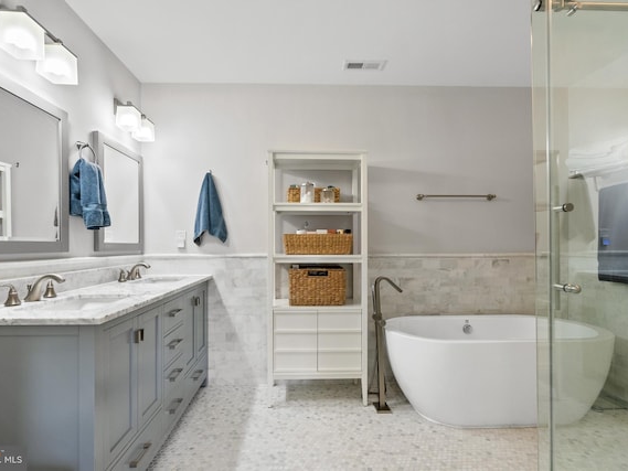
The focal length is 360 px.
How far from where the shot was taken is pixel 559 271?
122 cm

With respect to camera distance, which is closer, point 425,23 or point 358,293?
point 425,23

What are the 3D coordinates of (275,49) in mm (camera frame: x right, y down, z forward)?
(-264, -1263, 2440)

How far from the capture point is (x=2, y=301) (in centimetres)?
149

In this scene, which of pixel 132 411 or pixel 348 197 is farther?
pixel 348 197

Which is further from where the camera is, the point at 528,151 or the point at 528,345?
the point at 528,151

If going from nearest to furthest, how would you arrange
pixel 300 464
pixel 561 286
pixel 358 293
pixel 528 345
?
1. pixel 561 286
2. pixel 300 464
3. pixel 528 345
4. pixel 358 293

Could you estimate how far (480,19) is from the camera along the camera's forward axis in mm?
2159

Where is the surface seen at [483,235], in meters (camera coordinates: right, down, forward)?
(1.43, 0.00, 3.08)

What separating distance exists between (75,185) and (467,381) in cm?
255

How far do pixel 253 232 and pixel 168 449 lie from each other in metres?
1.59

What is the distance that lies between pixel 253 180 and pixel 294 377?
1.55 metres

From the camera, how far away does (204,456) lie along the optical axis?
193cm

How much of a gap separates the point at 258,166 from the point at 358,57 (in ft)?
3.61

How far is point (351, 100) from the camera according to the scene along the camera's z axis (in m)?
3.01

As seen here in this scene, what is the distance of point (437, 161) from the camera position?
10.0 ft

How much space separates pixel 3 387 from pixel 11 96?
4.05 feet

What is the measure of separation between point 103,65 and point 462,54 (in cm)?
246

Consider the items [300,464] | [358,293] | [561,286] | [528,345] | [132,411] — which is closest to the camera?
[561,286]

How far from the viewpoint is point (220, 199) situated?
115 inches

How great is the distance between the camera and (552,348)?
1.24 meters

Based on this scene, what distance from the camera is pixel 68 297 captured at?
174 centimetres

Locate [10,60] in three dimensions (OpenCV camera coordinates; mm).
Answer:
(-1372, -793, 1592)
